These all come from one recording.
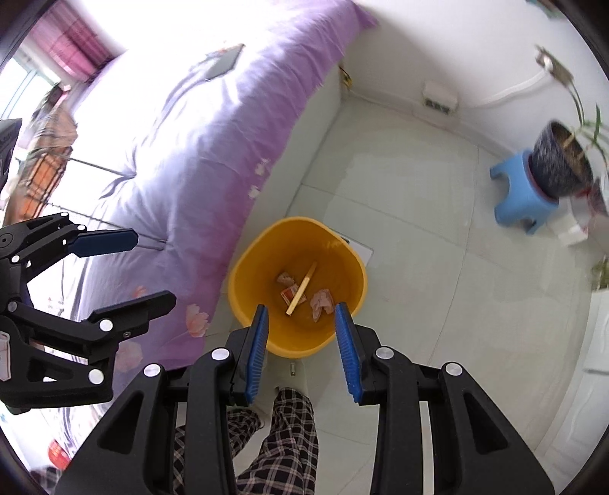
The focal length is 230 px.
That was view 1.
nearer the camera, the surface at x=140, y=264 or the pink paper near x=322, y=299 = the surface at x=140, y=264
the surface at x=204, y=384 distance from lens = 61 millimeters
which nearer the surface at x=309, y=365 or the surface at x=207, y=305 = the surface at x=207, y=305
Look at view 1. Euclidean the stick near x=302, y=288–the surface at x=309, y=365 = 296 millimeters
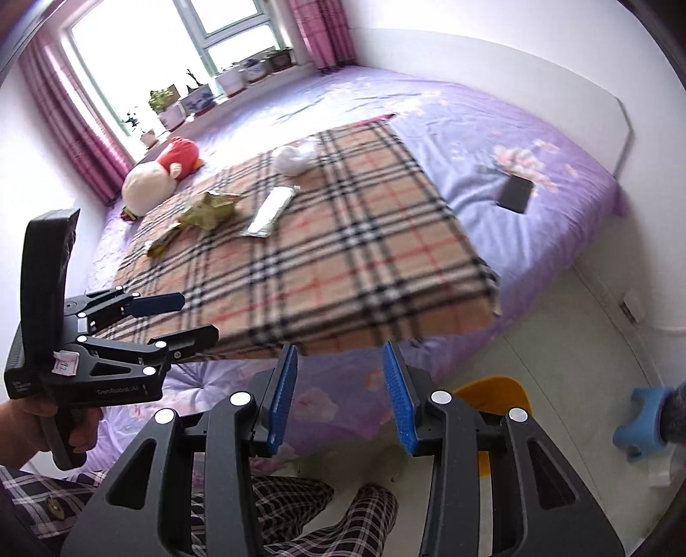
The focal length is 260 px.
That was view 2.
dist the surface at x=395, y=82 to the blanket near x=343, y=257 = 1416 millimeters
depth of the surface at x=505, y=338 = 815 millimeters
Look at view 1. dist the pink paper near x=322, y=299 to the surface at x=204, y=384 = 496 millimeters
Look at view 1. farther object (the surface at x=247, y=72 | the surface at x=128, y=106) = the surface at x=128, y=106
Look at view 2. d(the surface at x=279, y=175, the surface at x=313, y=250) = 184 millimeters
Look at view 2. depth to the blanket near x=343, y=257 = 241 millimeters
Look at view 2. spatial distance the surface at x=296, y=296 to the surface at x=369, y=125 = 345 millimeters
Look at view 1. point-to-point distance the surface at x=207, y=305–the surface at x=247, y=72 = 469 millimeters
